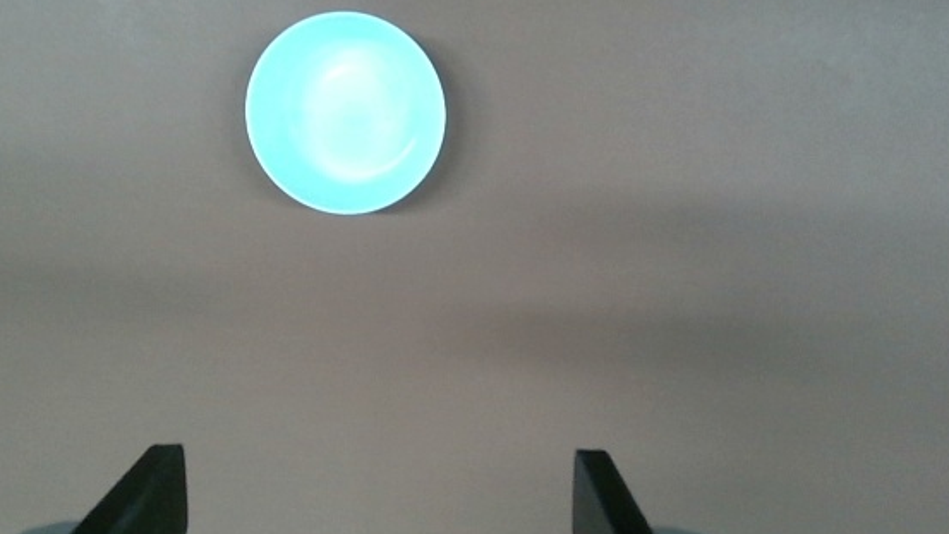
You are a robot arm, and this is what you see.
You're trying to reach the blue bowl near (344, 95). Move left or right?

Left, no doubt.

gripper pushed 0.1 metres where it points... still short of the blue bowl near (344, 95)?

yes

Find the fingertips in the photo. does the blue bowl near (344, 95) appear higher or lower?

The blue bowl near (344, 95) is higher in the photo.

